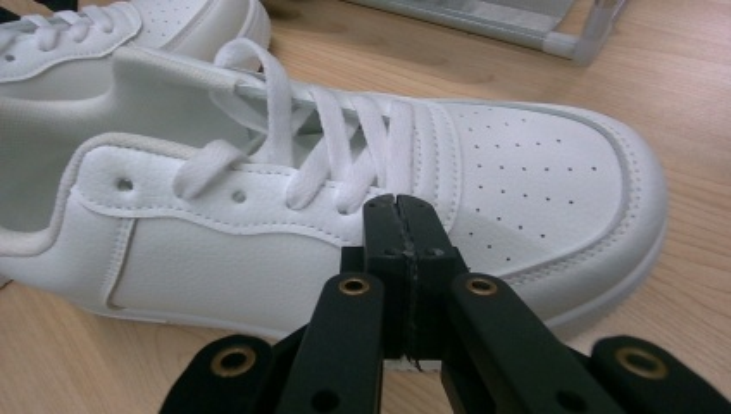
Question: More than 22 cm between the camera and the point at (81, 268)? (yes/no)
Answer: No

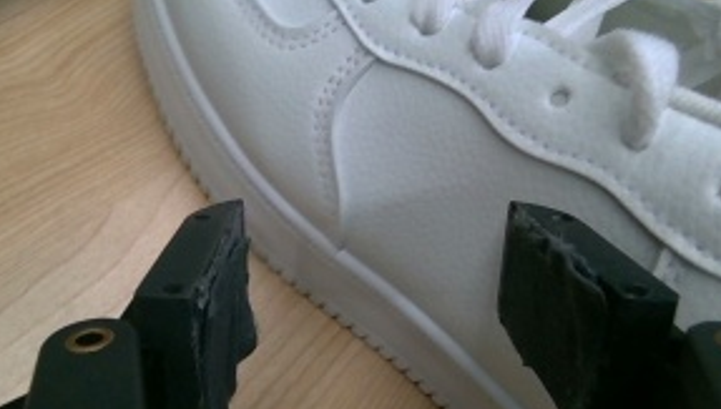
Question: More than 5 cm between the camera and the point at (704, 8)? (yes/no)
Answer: Yes

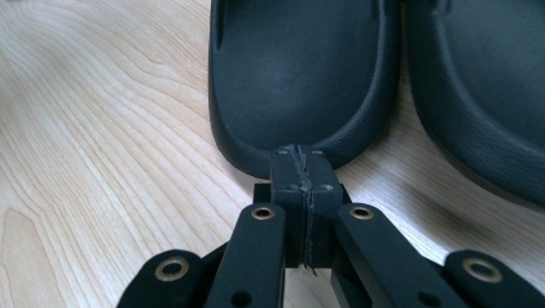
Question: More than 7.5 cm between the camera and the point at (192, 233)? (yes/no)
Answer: Yes

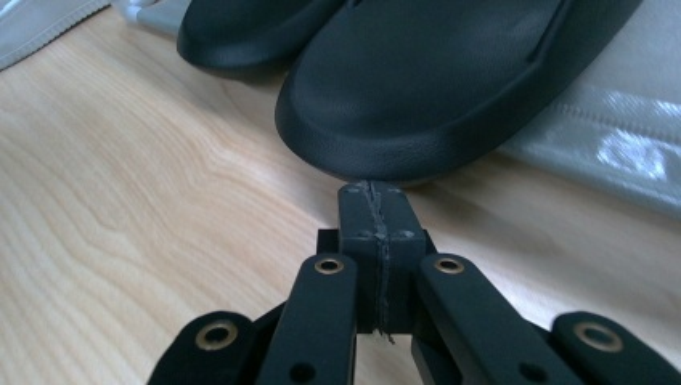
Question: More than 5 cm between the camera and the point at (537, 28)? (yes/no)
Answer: Yes

